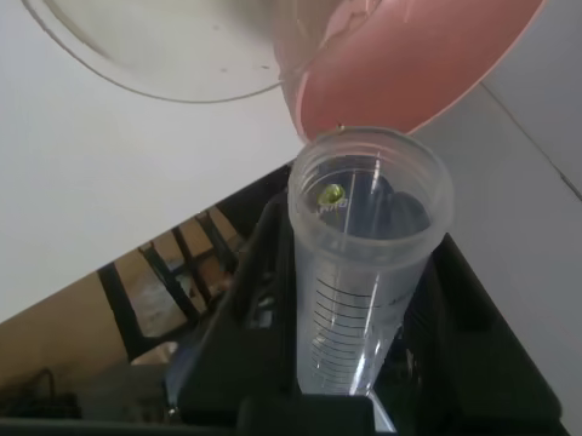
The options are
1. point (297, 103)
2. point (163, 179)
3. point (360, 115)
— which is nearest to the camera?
point (297, 103)

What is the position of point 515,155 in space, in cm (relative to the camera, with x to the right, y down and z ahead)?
(22.7, -6.3, 38.4)

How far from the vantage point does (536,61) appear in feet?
0.987

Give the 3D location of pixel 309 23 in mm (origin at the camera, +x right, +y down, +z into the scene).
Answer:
(8, -78, 158)

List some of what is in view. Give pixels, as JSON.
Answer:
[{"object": "graduated tube", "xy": [360, 285]}]

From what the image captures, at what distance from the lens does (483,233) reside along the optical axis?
468mm

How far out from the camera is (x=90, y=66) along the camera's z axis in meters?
0.194

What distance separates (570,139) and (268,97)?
247 mm

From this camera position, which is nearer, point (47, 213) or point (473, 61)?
point (473, 61)

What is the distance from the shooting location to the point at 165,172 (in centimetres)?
29.6

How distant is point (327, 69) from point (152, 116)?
0.365 ft

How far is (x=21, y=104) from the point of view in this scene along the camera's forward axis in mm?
194

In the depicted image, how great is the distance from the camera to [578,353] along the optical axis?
0.403 meters

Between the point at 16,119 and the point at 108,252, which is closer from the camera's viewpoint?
the point at 16,119

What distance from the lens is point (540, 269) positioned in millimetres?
412

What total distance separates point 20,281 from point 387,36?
334 mm

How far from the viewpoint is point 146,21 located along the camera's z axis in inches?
7.39

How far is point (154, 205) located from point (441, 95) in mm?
232
